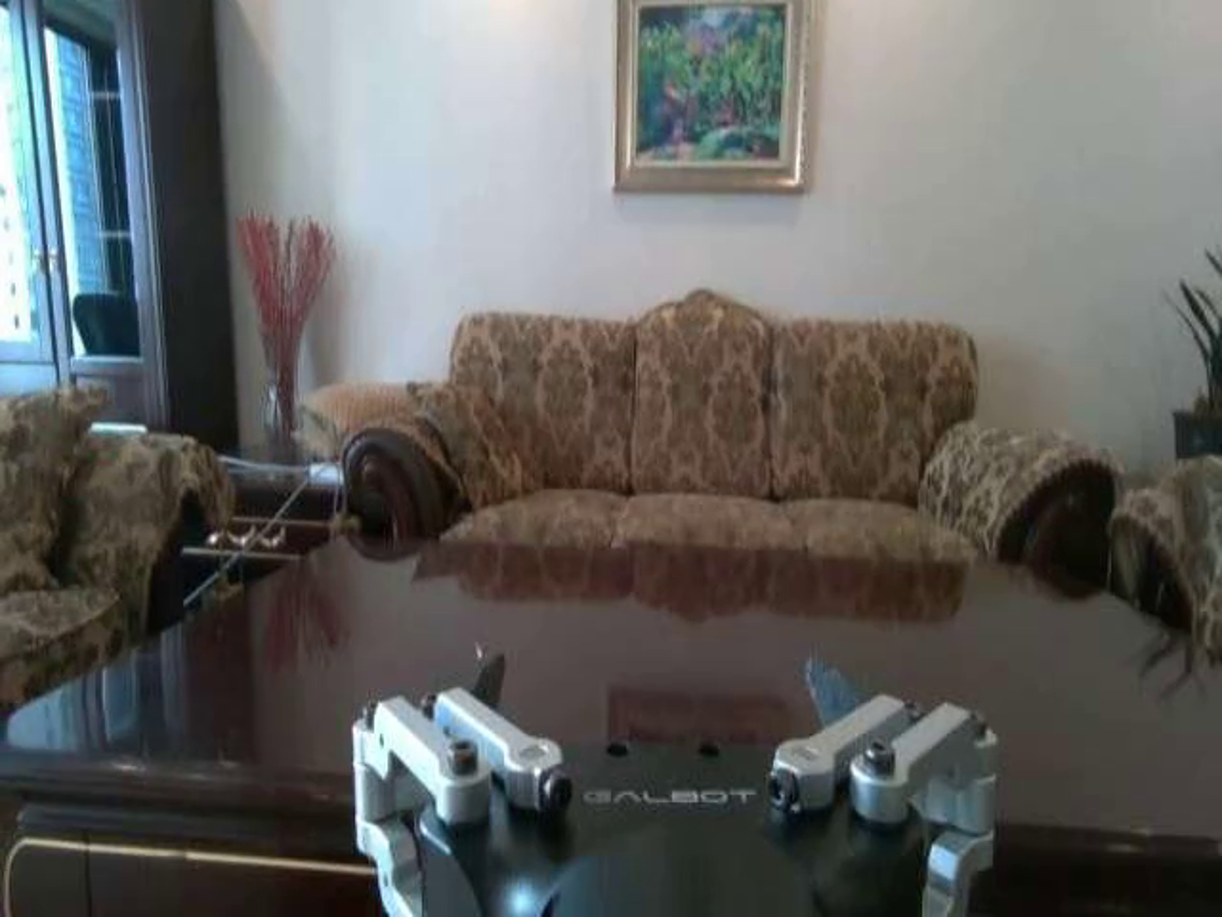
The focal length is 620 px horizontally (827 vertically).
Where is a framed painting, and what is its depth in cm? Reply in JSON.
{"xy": [711, 92], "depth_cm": 263.3}
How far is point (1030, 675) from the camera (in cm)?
88.9
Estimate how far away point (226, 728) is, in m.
0.728
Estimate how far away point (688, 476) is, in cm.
241.5
